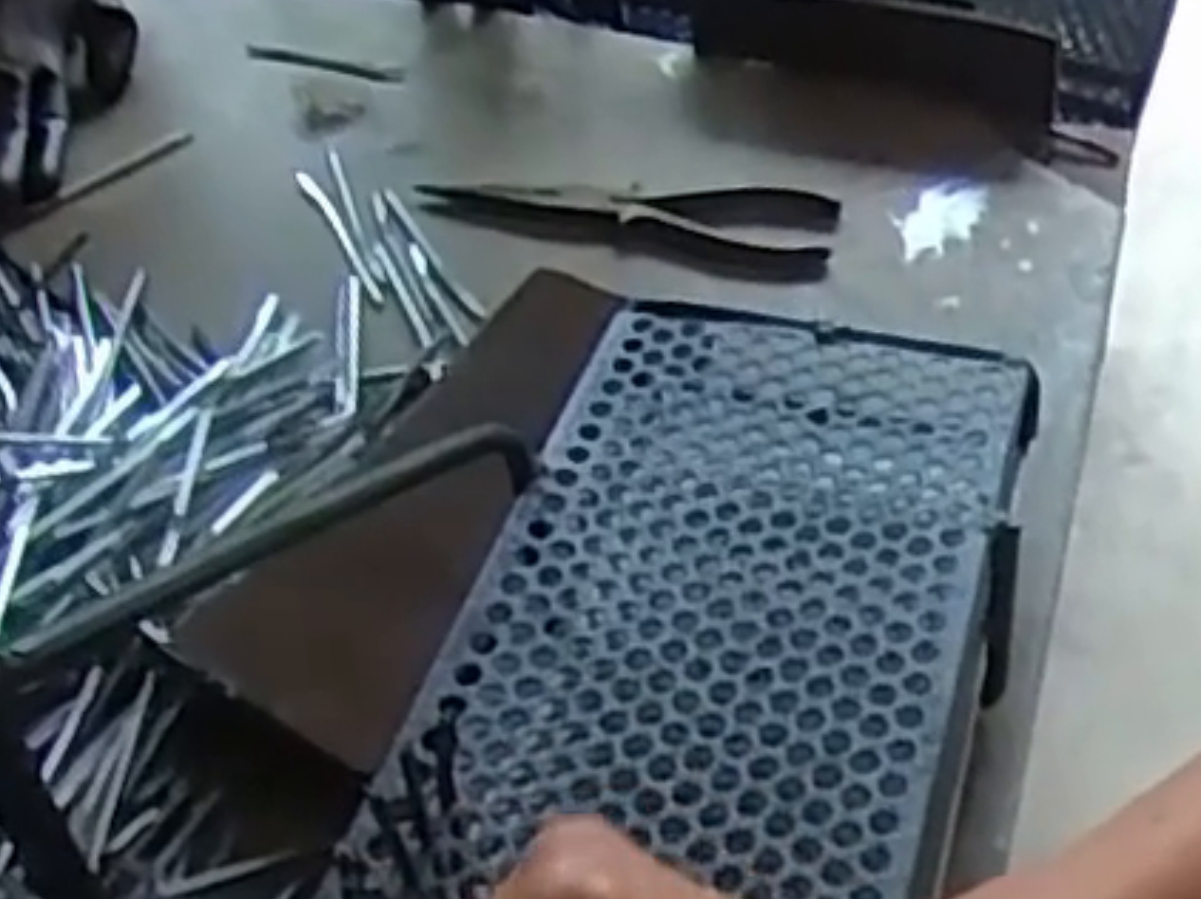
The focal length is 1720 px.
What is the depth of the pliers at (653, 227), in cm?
76.6
